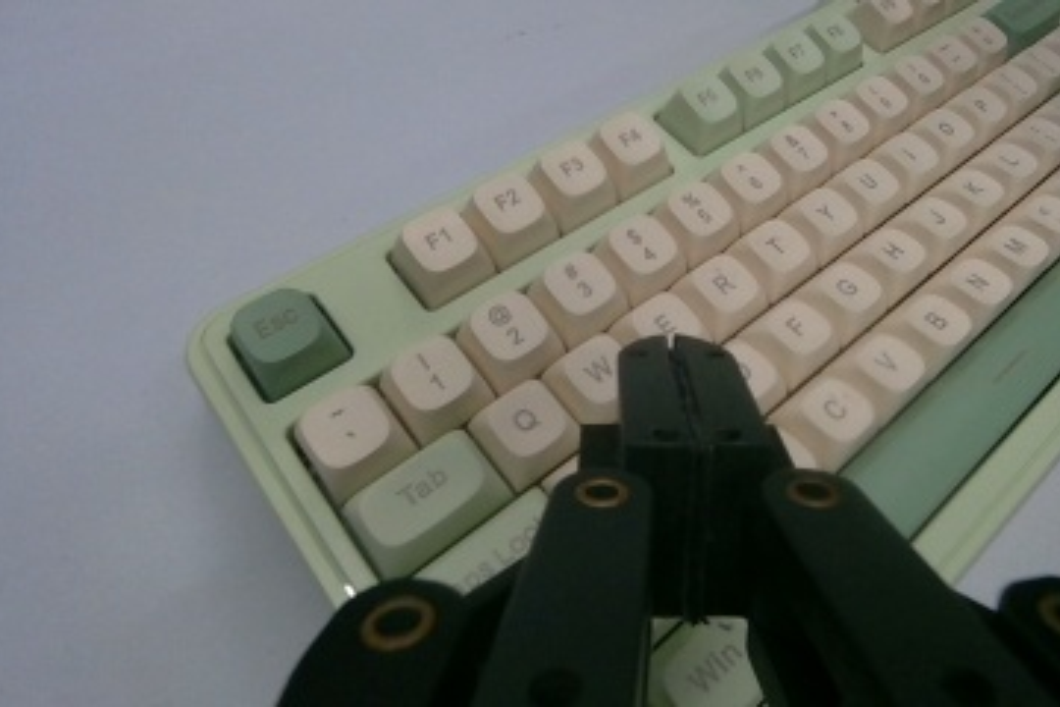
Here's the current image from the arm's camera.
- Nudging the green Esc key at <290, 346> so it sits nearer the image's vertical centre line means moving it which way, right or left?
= right
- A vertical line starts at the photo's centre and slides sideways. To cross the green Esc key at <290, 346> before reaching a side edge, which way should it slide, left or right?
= left
